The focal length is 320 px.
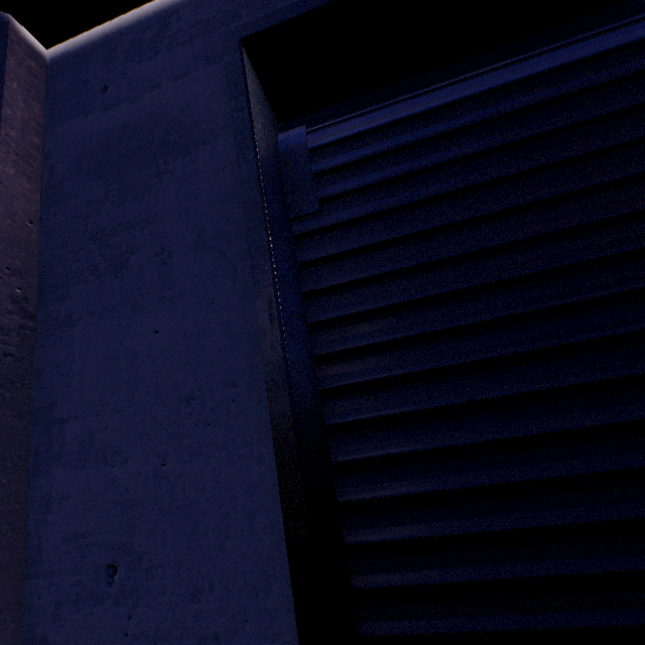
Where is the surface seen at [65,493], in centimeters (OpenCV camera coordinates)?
(-88, 58, 110)

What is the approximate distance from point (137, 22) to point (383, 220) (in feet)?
4.91

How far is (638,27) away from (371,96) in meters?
1.06

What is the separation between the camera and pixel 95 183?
4.48 ft

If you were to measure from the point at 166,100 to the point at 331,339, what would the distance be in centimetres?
123

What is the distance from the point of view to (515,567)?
101 centimetres

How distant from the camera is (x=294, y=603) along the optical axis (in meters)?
0.83

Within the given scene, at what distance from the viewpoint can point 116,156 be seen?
1.37 m

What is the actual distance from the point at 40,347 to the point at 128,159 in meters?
0.83

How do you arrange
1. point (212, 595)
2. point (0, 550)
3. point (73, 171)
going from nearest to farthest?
point (212, 595), point (0, 550), point (73, 171)

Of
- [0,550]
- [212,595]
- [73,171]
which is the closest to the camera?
[212,595]

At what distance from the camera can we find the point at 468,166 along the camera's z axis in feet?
4.30

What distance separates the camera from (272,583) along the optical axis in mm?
898

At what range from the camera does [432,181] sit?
1.33m

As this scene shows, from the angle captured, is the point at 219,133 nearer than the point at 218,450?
No

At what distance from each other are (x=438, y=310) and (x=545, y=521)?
29.6 inches

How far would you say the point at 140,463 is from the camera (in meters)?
1.06

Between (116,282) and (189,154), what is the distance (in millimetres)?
578

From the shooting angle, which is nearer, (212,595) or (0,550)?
(212,595)

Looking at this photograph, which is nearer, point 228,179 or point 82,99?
point 228,179

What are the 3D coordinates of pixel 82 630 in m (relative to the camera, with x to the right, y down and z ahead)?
(-0.74, 0.95, 0.99)

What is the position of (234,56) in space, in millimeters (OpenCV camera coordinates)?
(-346, -1041, 1265)

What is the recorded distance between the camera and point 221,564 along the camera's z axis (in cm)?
94
